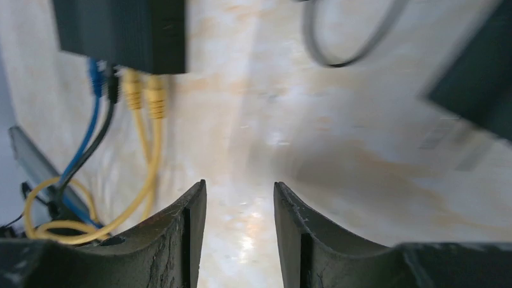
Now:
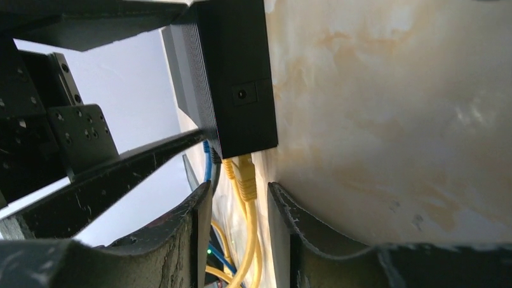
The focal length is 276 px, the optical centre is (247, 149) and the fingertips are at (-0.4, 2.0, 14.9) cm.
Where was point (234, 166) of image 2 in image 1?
[144, 91]
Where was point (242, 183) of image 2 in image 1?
[155, 103]
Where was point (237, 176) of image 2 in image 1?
[148, 98]
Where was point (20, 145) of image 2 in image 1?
out of view
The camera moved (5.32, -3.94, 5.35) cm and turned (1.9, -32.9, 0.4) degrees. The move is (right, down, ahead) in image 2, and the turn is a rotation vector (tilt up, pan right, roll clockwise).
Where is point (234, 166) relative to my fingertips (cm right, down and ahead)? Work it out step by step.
Same point in image 1: (144, 91)
Lens distortion: small
Without the rotation = (144, 91) rotated by (-1.9, 32.9, -0.4) degrees = (308, 103)
Parallax in x = 308 - 234 = 74 px
Pixels from centre = 308 - 247 = 61 px
Depth = (focal length · move right - pixels from centre · move ahead) / parallax = (276 · 5.32 - 61 · 5.35) / 74 = (1468.32 - 326.35) / 74 = 1141.97 / 74 = 15.4 cm
Right of the camera = (x - centre x) · depth / focal length = (234 - 247) · 15.4 / 276 = -0.7 cm
Down from the camera = (y - centre y) · depth / focal length = (166 - 149) · 15.4 / 276 = 0.9 cm
Offset = (right, down, depth) - fingertips = (-0.7, 0.9, 15.4) - (-0.4, 2.0, 14.9) = (-0.3, -1.1, 0.5) cm
Is that point where the fingertips would close? maybe
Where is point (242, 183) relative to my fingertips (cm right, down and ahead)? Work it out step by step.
Same point in image 1: (155, 103)
Lens distortion: small
Without the rotation = (155, 103) rotated by (-1.9, 32.9, -0.4) degrees = (318, 114)
Parallax in x = 318 - 242 = 76 px
Pixels from centre = 318 - 247 = 71 px
Depth = (focal length · move right - pixels from centre · move ahead) / parallax = (276 · 5.32 - 71 · 5.35) / 76 = (1468.32 - 379.85) / 76 = 1088.47 / 76 = 14.3 cm
Right of the camera = (x - centre x) · depth / focal length = (242 - 247) · 14.3 / 276 = -0.3 cm
Down from the camera = (y - centre y) · depth / focal length = (183 - 149) · 14.3 / 276 = 1.8 cm
Offset = (right, down, depth) - fingertips = (-0.3, 1.8, 14.3) - (-0.4, 2.0, 14.9) = (0.1, -0.2, -0.6) cm
Is that point where the fingertips would close? yes
